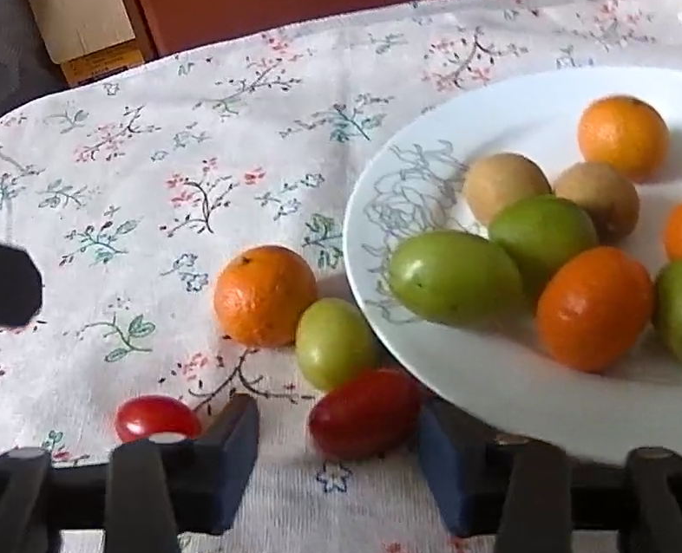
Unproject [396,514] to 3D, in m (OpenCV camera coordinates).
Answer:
(0.014, 0.060, 0.154)

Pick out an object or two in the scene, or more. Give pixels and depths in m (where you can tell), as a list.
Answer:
- dark red tomato [366,413]: 0.162 m
- smaller red tomato [154,418]
- white plate [605,422]: 0.147 m
- green fruit [336,344]: 0.179 m

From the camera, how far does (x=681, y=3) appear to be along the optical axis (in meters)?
0.322

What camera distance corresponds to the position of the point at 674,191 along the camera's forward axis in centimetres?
21.5

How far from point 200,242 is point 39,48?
0.396 m

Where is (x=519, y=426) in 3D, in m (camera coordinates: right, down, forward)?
(0.043, 0.036, 0.149)

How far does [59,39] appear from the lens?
50.8cm

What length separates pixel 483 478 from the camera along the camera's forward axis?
0.094 meters

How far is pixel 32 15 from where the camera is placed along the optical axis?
506 mm

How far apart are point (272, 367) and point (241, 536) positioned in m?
0.059

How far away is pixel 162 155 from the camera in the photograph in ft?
1.062

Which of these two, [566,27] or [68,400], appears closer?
[68,400]

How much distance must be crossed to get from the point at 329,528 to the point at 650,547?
103 mm

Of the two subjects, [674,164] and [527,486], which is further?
[674,164]

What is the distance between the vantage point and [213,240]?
257 millimetres

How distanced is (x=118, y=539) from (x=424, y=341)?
0.121m

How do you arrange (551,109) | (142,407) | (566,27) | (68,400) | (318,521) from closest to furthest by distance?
(318,521) → (142,407) → (68,400) → (551,109) → (566,27)

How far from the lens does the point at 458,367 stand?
169 mm
